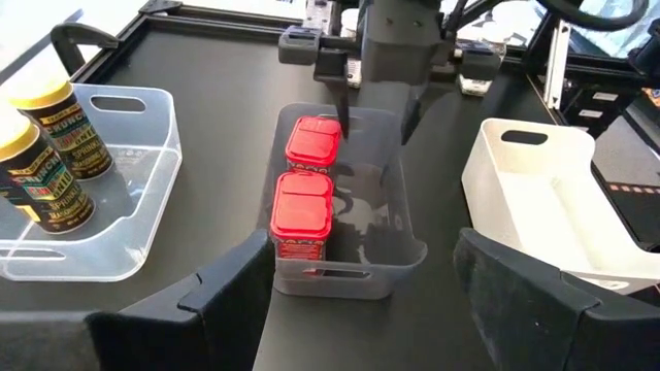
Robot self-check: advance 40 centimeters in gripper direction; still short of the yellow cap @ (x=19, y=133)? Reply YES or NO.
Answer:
NO
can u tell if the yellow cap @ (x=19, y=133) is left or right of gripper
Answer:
left
